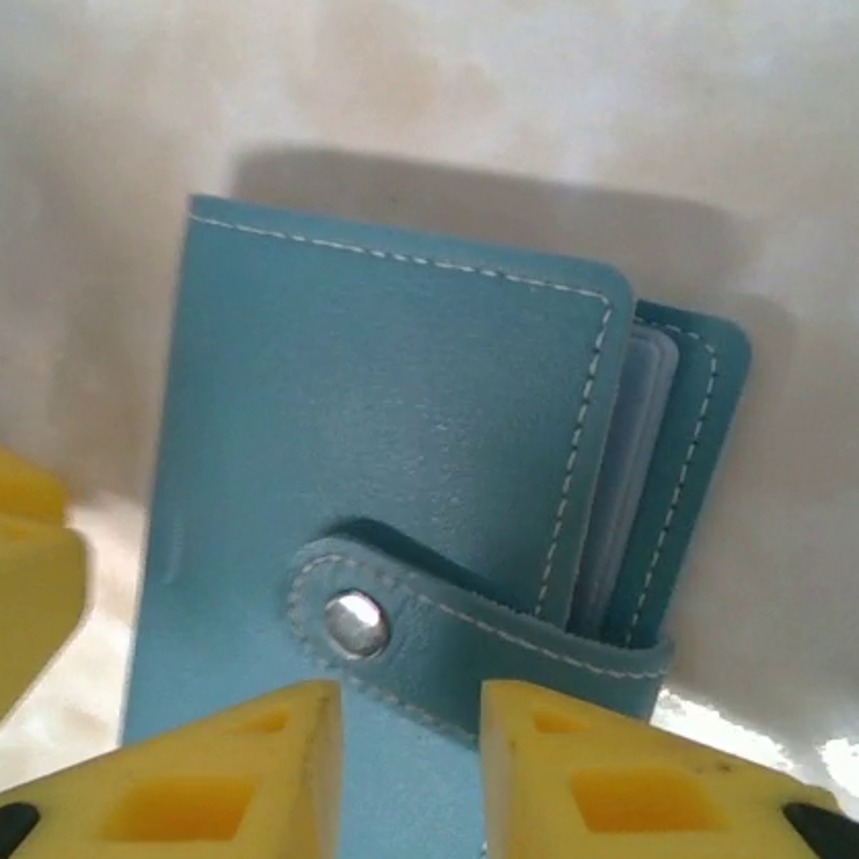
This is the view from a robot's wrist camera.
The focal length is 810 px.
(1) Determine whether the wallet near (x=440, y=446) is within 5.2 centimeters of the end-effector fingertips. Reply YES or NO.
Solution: YES
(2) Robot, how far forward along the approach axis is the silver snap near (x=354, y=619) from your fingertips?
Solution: Still 1.7 centimeters.
